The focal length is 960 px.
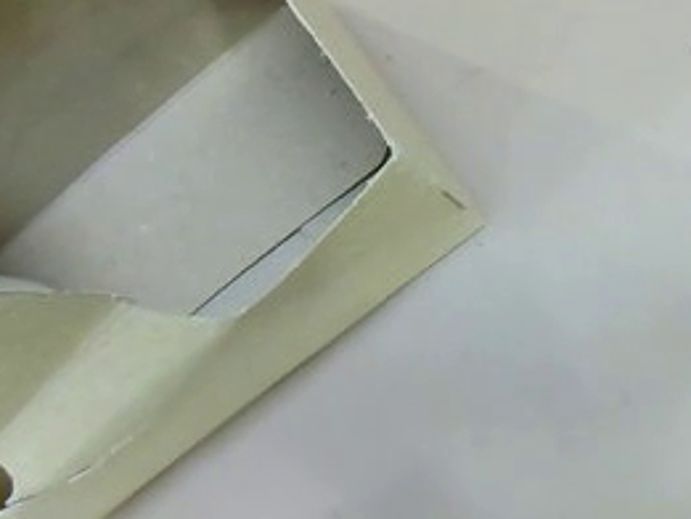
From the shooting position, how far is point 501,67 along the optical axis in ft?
0.814

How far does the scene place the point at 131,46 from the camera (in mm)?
242

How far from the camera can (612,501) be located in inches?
8.88

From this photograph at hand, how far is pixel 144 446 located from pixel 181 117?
0.097m

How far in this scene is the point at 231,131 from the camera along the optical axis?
0.881ft

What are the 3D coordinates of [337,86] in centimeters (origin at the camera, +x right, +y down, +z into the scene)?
(-0.3, -4.7, 25.9)

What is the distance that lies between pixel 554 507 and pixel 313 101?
125 millimetres

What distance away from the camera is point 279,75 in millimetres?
266

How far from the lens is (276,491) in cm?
25.3

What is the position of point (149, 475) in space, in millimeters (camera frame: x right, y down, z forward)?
(-55, 58, 256)

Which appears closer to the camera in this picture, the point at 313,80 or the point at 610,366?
the point at 610,366

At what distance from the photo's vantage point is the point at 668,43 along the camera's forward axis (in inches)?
9.25

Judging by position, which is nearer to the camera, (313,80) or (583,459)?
(583,459)

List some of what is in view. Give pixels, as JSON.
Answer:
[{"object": "carrier", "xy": [91, 271]}]

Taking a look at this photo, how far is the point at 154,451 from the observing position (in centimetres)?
23.7

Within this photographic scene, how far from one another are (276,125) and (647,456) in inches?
5.22

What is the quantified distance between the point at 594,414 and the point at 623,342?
0.063ft
